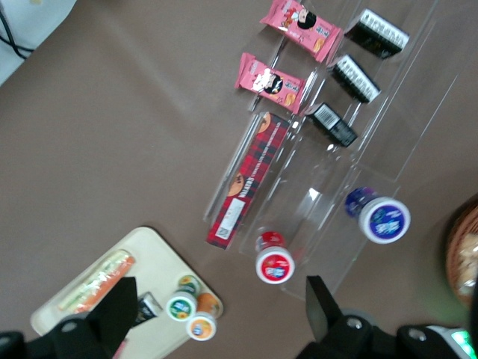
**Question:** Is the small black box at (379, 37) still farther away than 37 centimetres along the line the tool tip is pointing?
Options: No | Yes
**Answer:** No

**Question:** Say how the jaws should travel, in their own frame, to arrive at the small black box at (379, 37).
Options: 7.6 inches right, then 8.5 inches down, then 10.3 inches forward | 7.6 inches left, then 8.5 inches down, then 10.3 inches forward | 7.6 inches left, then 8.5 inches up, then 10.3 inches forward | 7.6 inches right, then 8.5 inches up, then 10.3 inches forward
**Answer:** 7.6 inches right, then 8.5 inches up, then 10.3 inches forward

